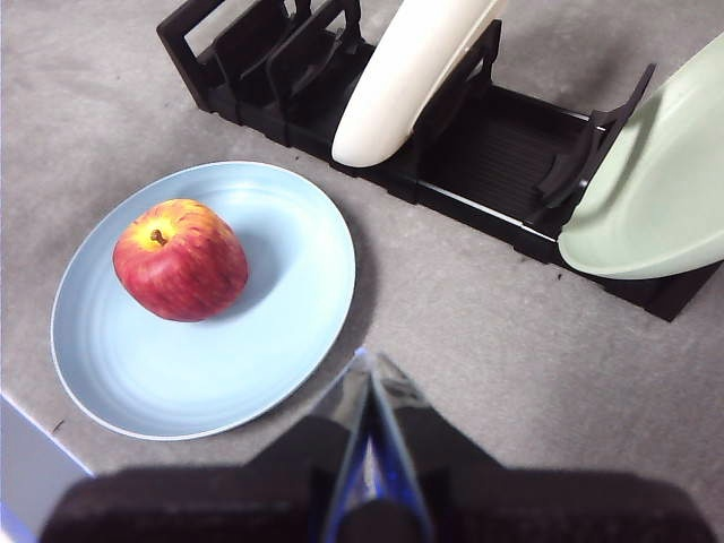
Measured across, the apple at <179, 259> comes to 7.5 centimeters.
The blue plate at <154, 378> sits 32.2 centimeters from the camera.
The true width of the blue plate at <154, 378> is 19.8 centimeters.
